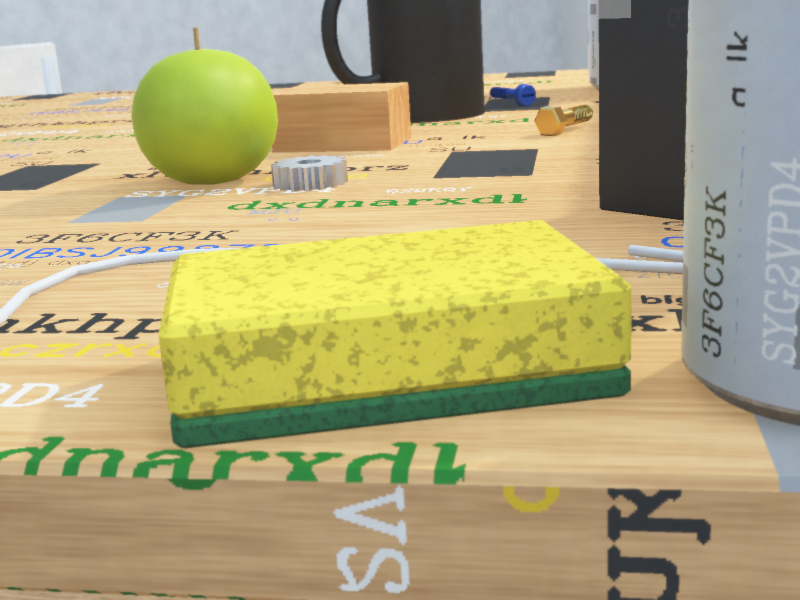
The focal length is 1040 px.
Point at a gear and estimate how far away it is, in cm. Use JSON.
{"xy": [309, 173], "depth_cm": 46.4}
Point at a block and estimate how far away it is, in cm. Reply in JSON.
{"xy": [342, 118], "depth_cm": 56.6}
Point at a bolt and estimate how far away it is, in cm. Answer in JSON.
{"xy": [519, 94], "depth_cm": 71.3}
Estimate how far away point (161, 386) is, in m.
0.241
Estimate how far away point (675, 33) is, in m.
0.350
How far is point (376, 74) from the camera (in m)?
0.678
